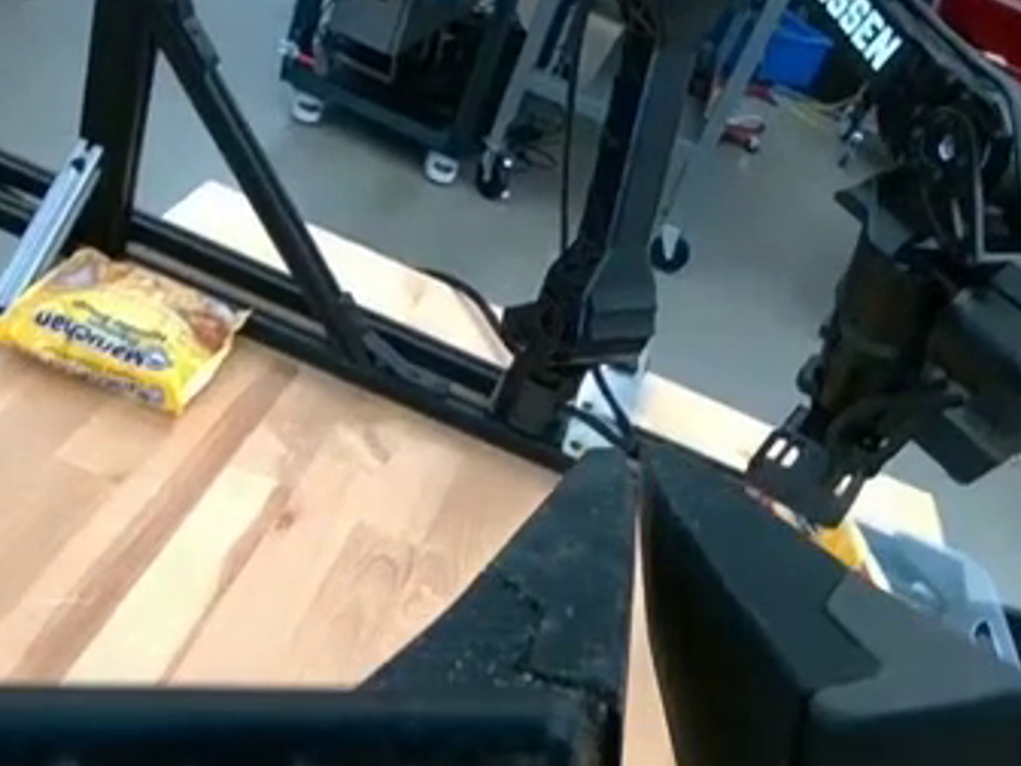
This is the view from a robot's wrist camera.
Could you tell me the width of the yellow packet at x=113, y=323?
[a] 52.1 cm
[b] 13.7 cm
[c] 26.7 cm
b

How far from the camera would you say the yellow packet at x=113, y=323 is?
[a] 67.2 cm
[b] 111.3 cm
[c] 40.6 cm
a

